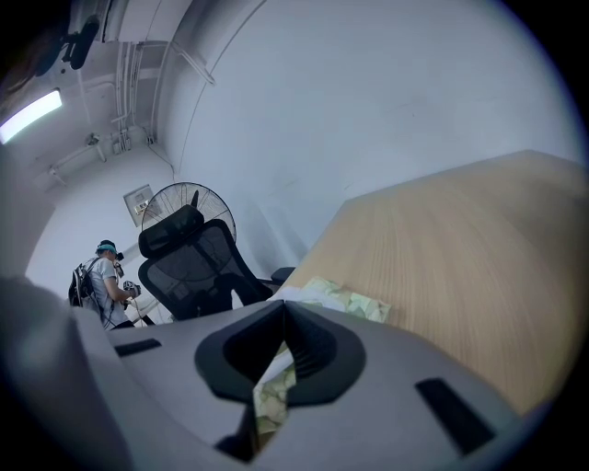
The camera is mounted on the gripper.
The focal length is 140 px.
Find a standing fan. Give the pixel, then the depth in cm. <183, 201>, 84.5 centimetres
Give the depth of the point at <259, 235> relative to the camera. From where the picture was taken, the point at <259, 235> is about 130.1 centimetres away.
Tell me the distance from the camera to the point at <351, 295>. The point at <351, 295> has a depth from the camera of 13.0 centimetres.
